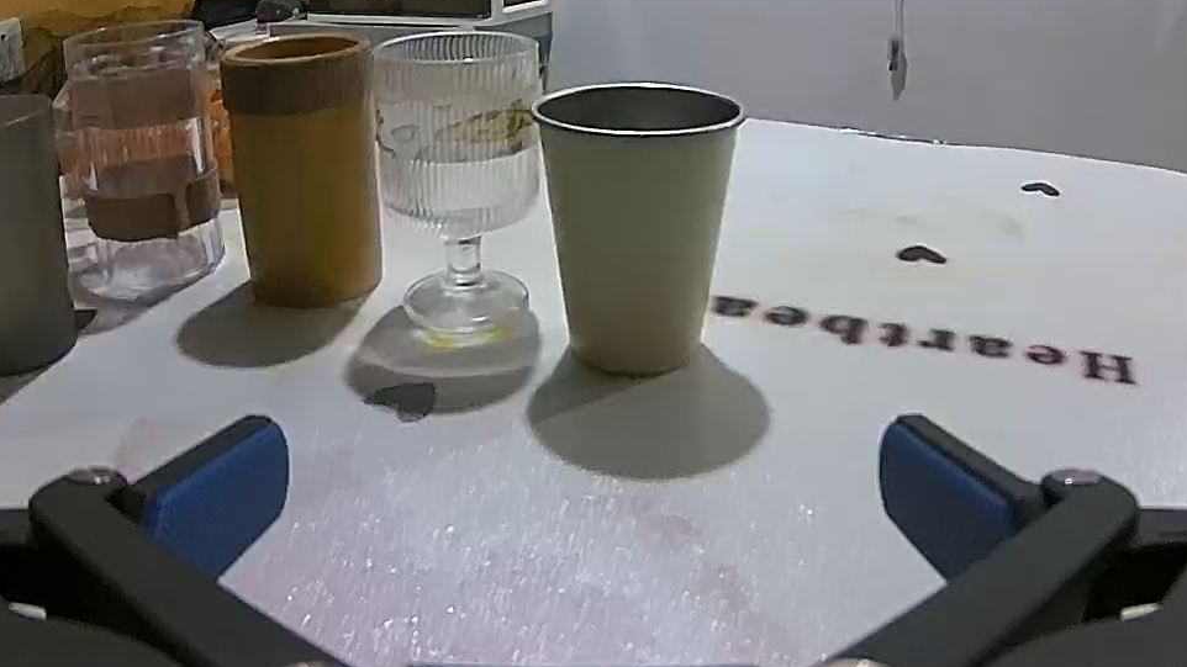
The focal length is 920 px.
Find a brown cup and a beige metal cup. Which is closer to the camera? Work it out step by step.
Brown cup: at (294, 94), depth ≈ 38.6 cm
Beige metal cup: at (636, 160), depth ≈ 32.2 cm
Comparison: 32.2 < 38.6
Closer: beige metal cup
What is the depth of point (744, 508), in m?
0.28
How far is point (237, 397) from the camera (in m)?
0.34
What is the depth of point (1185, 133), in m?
1.09
